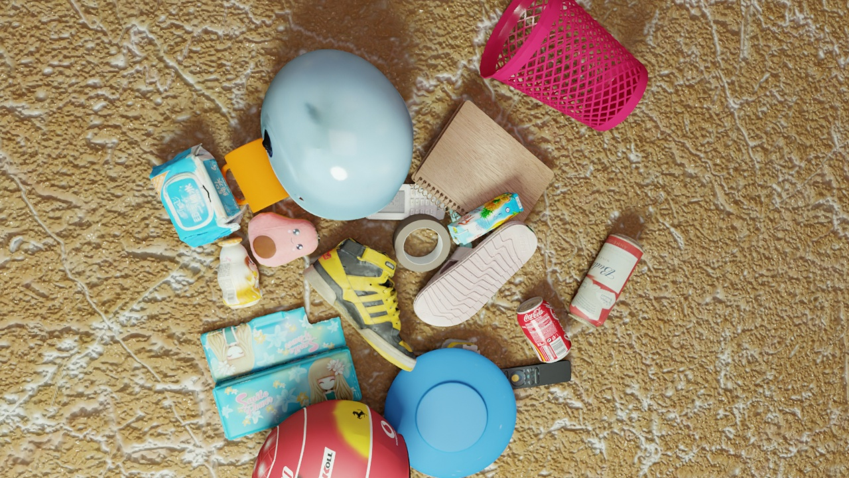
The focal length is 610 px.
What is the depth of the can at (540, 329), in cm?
106.5
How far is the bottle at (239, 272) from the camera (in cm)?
95.8
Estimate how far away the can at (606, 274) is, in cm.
107.9
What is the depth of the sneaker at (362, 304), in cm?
99.1
